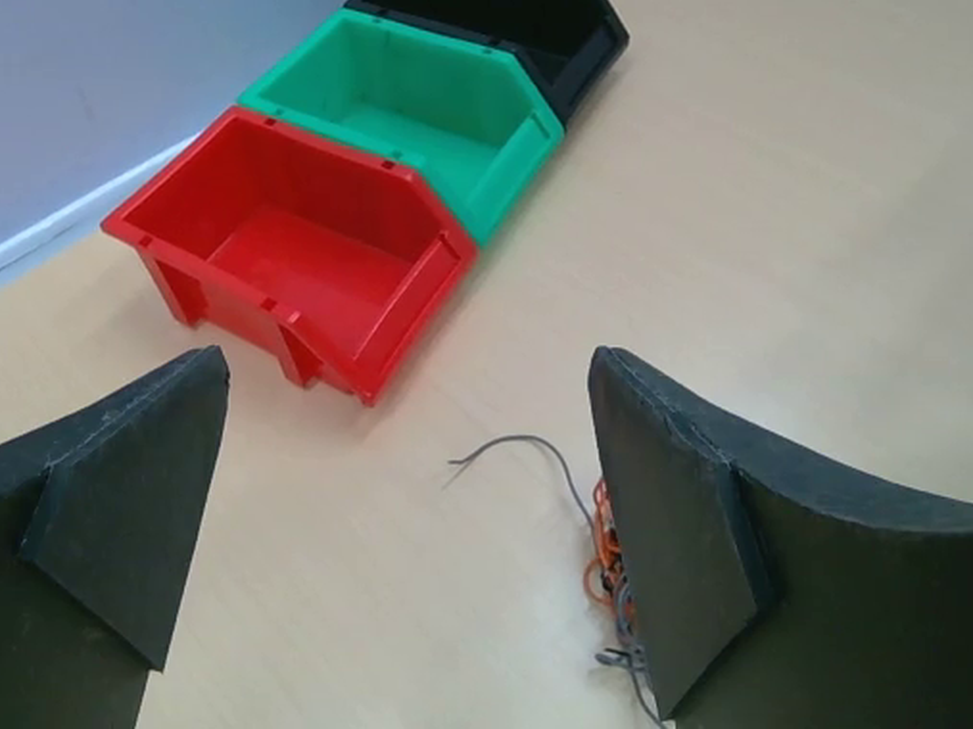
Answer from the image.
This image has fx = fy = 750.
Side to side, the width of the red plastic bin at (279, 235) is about 12.5 cm.
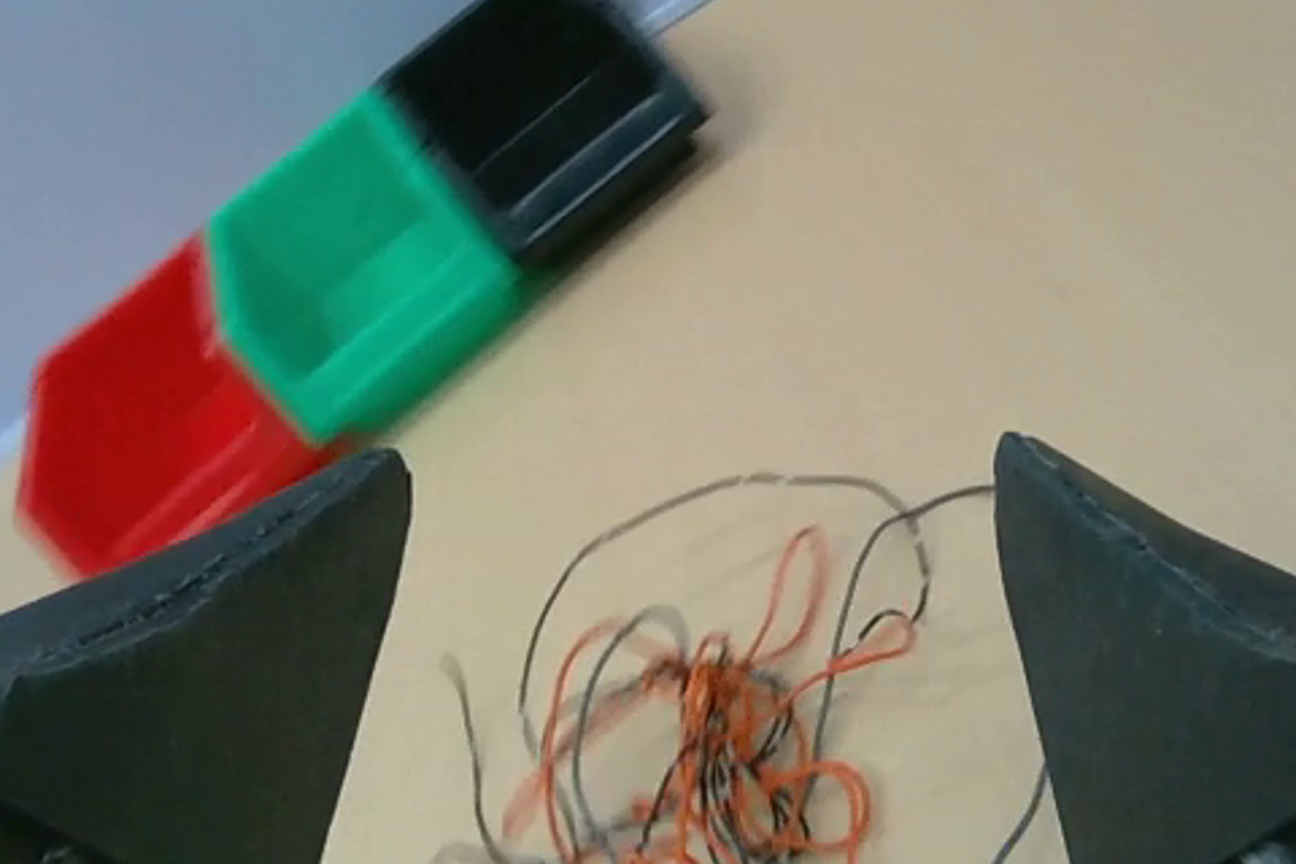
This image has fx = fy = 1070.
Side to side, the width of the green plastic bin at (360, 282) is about 12.1 cm.
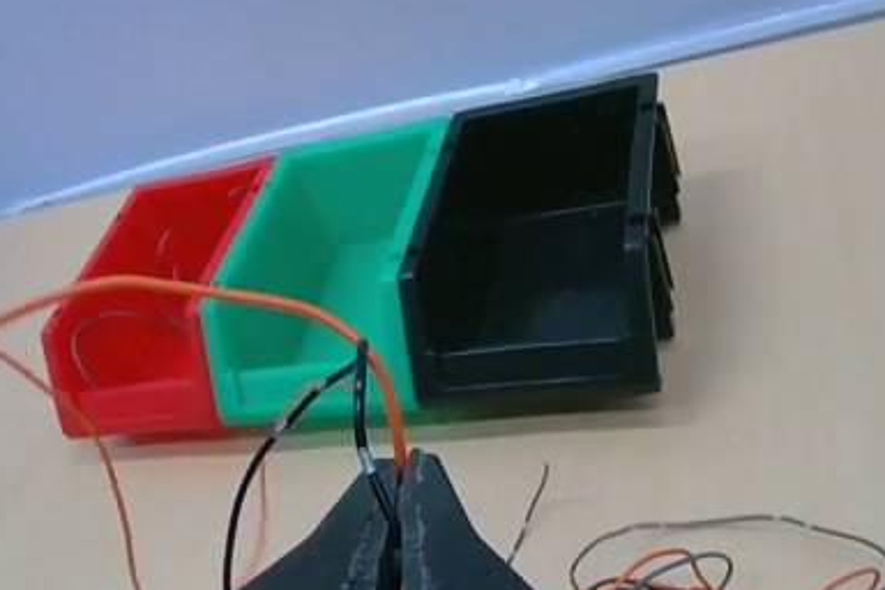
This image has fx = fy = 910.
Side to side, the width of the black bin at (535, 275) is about 12.3 cm.
